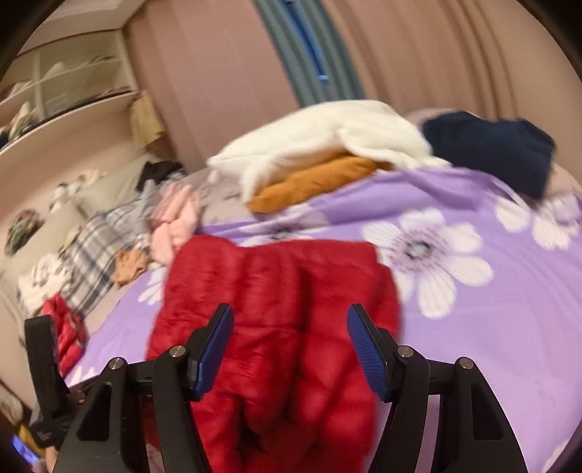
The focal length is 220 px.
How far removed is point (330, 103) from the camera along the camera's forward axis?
435mm

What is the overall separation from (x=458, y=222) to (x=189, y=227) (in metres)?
0.616

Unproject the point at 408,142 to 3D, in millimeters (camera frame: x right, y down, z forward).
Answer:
(236, -214, 366)

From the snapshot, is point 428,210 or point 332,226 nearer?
point 428,210

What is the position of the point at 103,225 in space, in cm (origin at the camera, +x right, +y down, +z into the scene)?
(-79.1, -10.2, 70.6)

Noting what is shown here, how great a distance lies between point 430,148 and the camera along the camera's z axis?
0.364 meters

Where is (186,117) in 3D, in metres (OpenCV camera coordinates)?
(-0.642, -0.816, 1.101)

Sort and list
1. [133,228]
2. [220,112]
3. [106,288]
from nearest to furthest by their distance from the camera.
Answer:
[106,288] < [133,228] < [220,112]

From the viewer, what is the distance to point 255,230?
0.497m

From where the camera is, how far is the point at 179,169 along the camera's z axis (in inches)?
46.46

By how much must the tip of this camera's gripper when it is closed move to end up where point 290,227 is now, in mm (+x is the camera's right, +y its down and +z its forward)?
(0, -83, 329)

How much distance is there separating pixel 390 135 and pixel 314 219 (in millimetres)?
234

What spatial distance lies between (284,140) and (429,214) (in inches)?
12.48

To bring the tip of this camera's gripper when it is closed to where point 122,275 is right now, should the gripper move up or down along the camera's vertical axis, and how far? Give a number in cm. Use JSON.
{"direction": "down", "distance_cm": 5.1}

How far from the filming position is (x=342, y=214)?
0.400 m

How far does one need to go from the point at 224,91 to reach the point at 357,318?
1305mm

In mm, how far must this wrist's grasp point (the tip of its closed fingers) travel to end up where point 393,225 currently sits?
291

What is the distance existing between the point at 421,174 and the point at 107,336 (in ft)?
2.443

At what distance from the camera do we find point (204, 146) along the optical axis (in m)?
1.217

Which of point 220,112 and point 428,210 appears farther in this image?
point 220,112

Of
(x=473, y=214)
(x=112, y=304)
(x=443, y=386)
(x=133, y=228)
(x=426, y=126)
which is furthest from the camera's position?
(x=133, y=228)

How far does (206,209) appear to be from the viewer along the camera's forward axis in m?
0.642

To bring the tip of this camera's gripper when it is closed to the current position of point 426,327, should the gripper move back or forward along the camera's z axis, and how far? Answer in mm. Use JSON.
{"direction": "forward", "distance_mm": 60}

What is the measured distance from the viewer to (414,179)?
0.325m

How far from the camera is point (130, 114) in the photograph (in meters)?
1.061

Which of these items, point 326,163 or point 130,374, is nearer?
point 130,374

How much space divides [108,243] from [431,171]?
1.026 m
